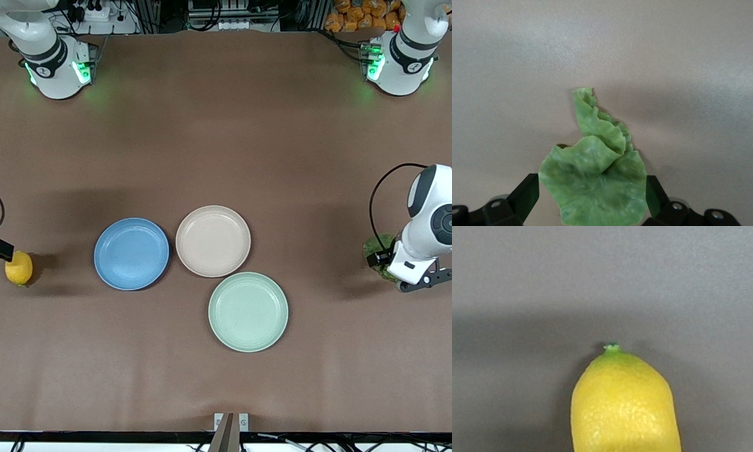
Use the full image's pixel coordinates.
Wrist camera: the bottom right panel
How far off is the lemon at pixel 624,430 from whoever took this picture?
22.6 cm.
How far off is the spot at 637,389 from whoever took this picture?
23.1 cm.
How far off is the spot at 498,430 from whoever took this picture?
29.2 cm.
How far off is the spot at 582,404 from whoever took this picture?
23.6 cm.
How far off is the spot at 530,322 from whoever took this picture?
28.2 cm.
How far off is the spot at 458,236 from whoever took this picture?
28.0 cm.
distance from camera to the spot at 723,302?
27.0 cm.
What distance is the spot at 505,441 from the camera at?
29.2 cm.
